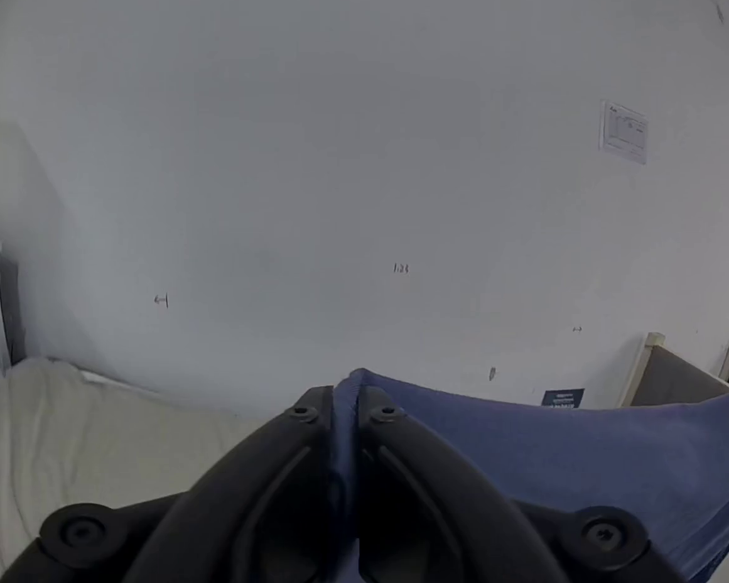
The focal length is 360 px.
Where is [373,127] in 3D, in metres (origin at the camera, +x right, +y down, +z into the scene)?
(0.027, -0.404, 0.820)

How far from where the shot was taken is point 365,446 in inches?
3.53

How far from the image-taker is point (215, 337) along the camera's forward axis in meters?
0.948

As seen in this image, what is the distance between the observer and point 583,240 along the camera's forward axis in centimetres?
94.6

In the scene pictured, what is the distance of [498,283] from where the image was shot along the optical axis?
0.960 m

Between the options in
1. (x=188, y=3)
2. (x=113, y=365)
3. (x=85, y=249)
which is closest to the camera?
(x=188, y=3)

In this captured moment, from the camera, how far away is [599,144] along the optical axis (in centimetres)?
86.8

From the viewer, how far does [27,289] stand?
0.876 metres

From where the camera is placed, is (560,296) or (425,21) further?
(560,296)

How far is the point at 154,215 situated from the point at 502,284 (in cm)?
97.6

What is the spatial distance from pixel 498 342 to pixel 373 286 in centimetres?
41.2

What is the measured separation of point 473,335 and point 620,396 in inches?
28.18

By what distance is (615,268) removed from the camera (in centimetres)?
98.2

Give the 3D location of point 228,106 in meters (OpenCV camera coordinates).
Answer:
(-0.345, -0.462, 0.776)

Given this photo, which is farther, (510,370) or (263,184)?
(510,370)

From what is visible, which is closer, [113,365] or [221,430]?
[221,430]

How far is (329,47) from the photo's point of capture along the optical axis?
2.461ft

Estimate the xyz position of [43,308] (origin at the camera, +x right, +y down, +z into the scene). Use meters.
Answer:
(-1.084, 0.109, 0.896)

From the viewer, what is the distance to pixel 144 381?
97.7 cm

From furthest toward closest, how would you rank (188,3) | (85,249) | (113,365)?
(113,365) > (85,249) > (188,3)

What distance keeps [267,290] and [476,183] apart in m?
0.617

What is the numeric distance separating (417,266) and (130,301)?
0.827 m

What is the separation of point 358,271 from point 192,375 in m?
0.585
